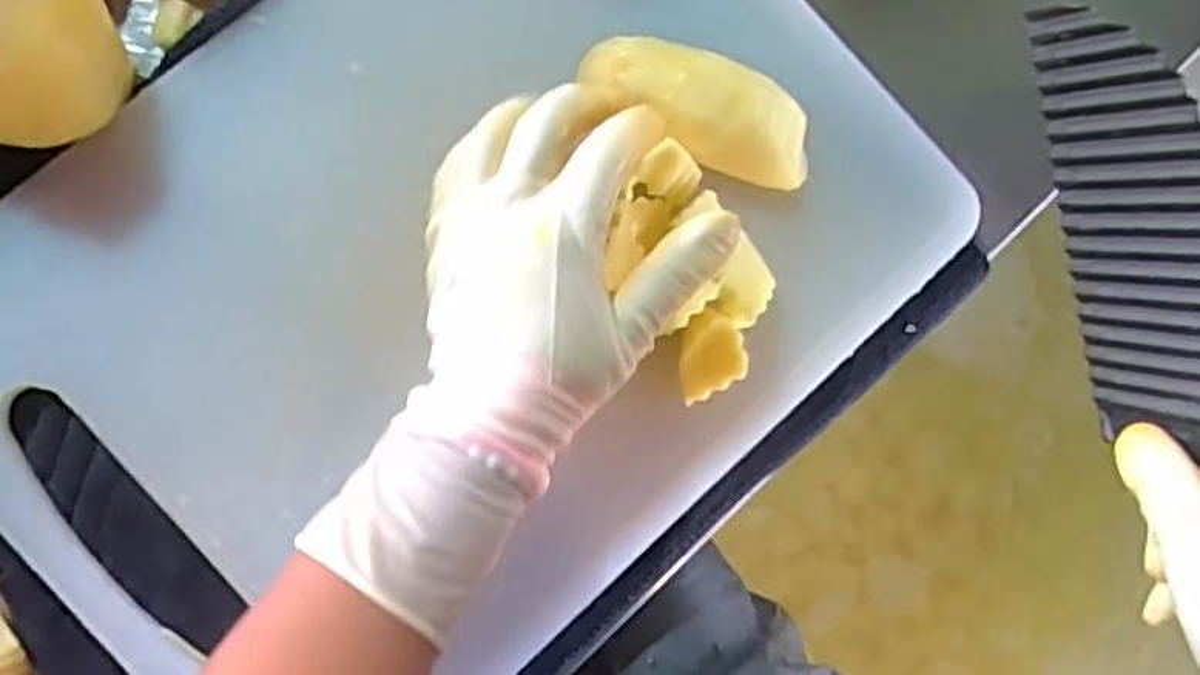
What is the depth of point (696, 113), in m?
0.373
